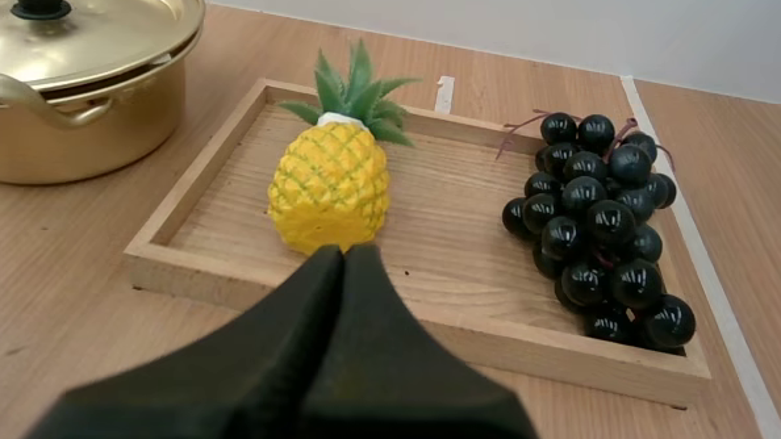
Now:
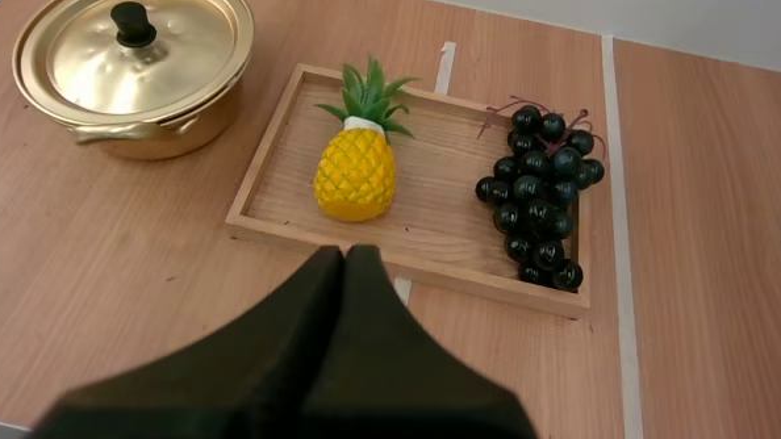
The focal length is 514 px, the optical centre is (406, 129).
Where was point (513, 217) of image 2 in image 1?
[569, 234]
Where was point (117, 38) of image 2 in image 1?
[12, 10]
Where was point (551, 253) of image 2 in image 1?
[641, 279]
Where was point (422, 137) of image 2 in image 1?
[421, 162]
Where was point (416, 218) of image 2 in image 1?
[419, 259]
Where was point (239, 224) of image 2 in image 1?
[147, 255]
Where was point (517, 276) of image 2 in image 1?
[584, 334]
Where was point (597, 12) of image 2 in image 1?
[613, 46]
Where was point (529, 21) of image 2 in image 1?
[535, 62]
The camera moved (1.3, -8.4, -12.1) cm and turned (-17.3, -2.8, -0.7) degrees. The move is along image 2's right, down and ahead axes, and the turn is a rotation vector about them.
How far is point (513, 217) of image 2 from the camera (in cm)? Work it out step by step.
Match in image 1: (569, 234)
Lens distortion: small
Corrected for the turn = (569, 234) rotated by (17.3, 2.8, 0.7) degrees = (594, 80)
Shift in y = 80 - 217 = -137 px
Pixels from centre = 80 - 129 = -49 px
Depth = (focal length × move down - pixels from centre × move ahead) / shift = (514 × (-8.4) - (-49) × (-12.1)) / (-137) = (-4317.6 - 592.9) / (-137) = -4910.5 / (-137) = 35.8 cm
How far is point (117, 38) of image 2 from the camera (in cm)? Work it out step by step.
Match in image 1: (12, 10)
Lens distortion: small
Corrected for the turn = (12, 10) rotated by (17.3, 2.8, 0.7) degrees = (7, -169)
Shift in y = -169 - 38 = -207 px
Pixels from centre = -169 - 129 = -298 px
Depth = (focal length × move down - pixels from centre × move ahead) / shift = (514 × (-8.4) - (-298) × (-12.1)) / (-207) = (-4317.6 - 3605.8) / (-207) = -7923.4 / (-207) = 38.3 cm
